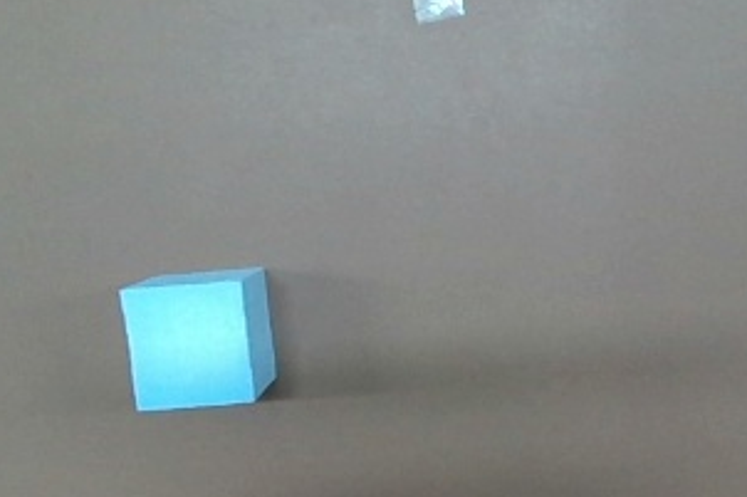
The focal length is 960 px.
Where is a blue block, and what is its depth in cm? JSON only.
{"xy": [199, 330], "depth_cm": 44.6}
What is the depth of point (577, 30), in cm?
47.9
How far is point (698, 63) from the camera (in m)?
0.482
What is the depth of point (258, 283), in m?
0.495
